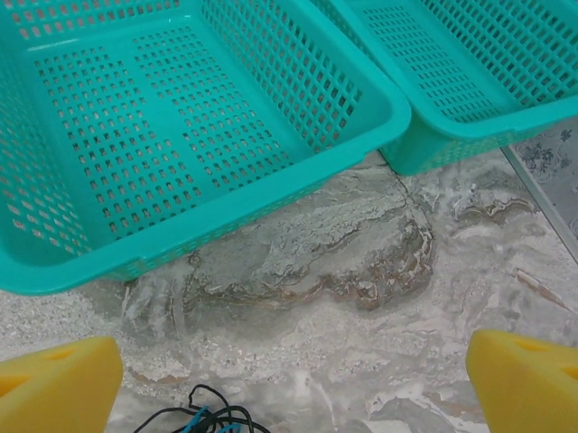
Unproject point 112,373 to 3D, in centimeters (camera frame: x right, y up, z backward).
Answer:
(-4.6, -4.1, -9.1)

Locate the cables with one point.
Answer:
(213, 416)

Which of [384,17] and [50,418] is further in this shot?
[384,17]

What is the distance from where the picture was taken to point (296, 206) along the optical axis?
0.314 meters

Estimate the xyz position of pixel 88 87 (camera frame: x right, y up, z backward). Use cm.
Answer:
(-19.7, 12.6, -34.1)

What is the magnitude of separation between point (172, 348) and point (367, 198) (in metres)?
0.207

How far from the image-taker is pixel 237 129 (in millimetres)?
343

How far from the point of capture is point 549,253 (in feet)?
1.070

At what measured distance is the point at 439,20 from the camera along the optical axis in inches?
18.74

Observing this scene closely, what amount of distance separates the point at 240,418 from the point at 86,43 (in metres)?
0.392

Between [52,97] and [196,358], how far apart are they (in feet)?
0.913

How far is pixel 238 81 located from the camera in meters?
0.374

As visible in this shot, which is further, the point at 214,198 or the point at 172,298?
the point at 214,198

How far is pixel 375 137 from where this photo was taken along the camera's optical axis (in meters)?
0.223

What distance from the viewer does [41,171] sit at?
0.246 m

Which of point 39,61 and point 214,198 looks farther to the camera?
point 39,61

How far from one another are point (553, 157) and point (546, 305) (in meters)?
0.206

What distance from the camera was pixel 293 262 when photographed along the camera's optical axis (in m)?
0.286
